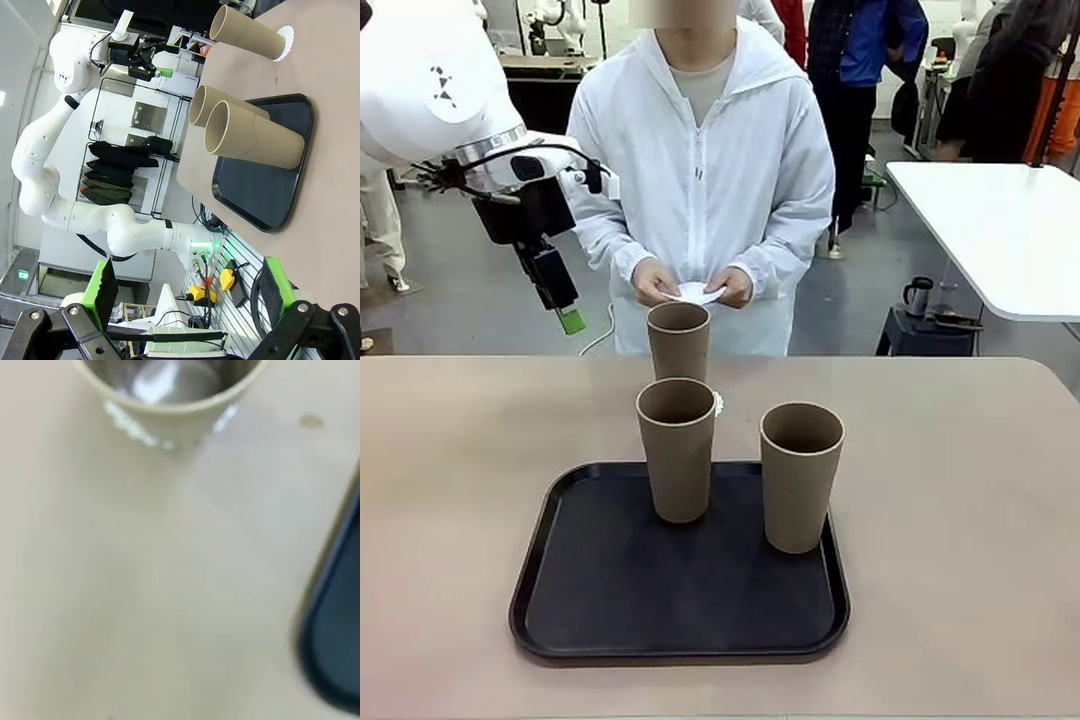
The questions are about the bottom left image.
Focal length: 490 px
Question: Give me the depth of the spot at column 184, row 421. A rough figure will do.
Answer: 20 cm

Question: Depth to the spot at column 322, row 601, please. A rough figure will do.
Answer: 34 cm

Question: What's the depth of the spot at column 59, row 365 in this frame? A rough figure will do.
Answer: 33 cm

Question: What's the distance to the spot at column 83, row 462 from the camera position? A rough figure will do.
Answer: 33 cm

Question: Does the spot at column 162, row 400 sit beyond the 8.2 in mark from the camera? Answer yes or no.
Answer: yes

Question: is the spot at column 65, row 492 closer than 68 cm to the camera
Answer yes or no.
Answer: yes

